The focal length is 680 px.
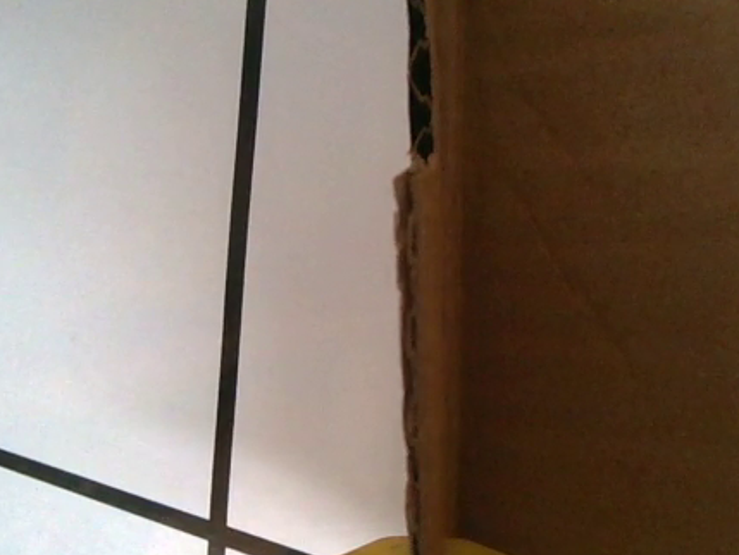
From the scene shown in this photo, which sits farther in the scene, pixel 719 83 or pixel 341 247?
pixel 341 247

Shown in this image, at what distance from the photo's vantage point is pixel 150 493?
5.14 inches

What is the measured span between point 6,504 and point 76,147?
0.080 meters

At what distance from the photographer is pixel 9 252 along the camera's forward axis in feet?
0.484

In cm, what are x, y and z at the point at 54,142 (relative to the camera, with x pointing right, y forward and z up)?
(-6.2, 14.0, 2.7)

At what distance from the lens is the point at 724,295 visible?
0.083 m

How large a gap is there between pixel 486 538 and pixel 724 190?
5.8cm

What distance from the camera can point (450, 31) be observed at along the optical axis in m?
0.098

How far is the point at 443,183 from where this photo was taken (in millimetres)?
95

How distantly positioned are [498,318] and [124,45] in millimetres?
87

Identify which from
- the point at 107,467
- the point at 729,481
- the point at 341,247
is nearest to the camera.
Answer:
the point at 729,481

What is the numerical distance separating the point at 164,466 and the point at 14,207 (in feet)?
0.208

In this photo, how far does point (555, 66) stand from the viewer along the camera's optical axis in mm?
92

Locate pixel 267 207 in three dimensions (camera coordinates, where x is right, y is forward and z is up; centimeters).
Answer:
(-1.7, 11.7, 1.2)

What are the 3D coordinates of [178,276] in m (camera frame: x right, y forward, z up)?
(-0.035, 0.126, 0.000)

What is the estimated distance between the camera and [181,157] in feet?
0.410

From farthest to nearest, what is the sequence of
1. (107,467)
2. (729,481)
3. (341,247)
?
(107,467) → (341,247) → (729,481)

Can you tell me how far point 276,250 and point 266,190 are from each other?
10mm

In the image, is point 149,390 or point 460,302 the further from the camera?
point 149,390

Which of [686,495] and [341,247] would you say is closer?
[686,495]

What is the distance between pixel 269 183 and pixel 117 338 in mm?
45

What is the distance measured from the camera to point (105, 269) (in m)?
0.135

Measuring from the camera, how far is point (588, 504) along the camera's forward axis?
0.295 feet
